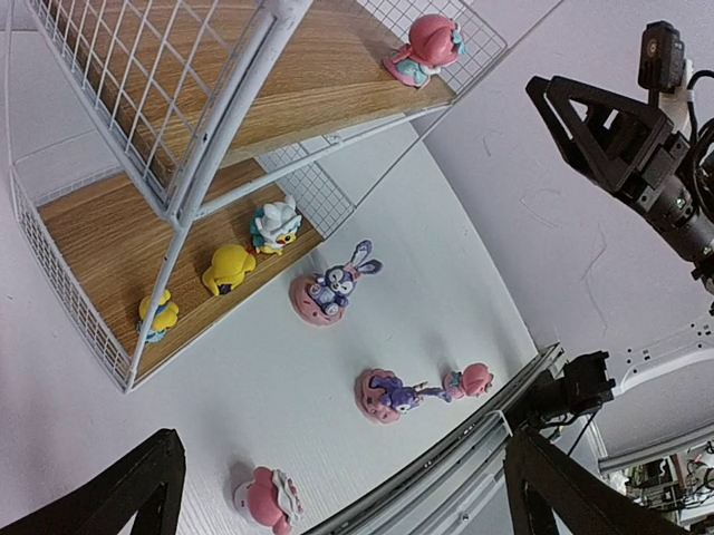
Query: Could you estimate how far pixel (x=315, y=387) is from the camera (cm)? Roughly is fine. Return JSON.
Result: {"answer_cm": 38}
Query: Between pixel (x=450, y=469) and pixel (x=180, y=133), how far is it (cm)? Roughly is fine. Return JSON.
Result: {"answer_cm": 46}
Query: Looking at this photo, what's the depth of pixel (x=667, y=172) (cm)? Roughly is fine. Return JSON.
Result: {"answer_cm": 18}
Query: How far would I have to move to get from pixel (x=405, y=472) to pixel (x=368, y=234) in a straight line (cm)? Roughly is fine. Return JSON.
Result: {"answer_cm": 33}
